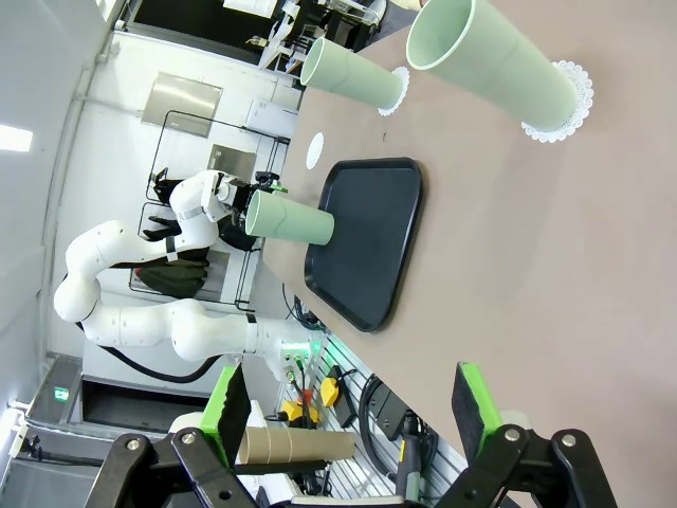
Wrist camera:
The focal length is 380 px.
Can you tell if the spot at x=56, y=389 is more than 1 m away from the camera? Answer in JSON.
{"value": true}
Tell me how far into the scene the spot at x=540, y=110 sits, measured from the camera. Give it in m. Answer in JSON.
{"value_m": 0.30}
Between the spot at x=99, y=367 and the spot at x=326, y=357, how far is it? Give it in m. Answer in JSON.
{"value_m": 4.22}
Taking the spot at x=445, y=337 as the closer one, how much farther is the spot at x=60, y=322? Give it in m. Answer in JSON.
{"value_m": 3.34}
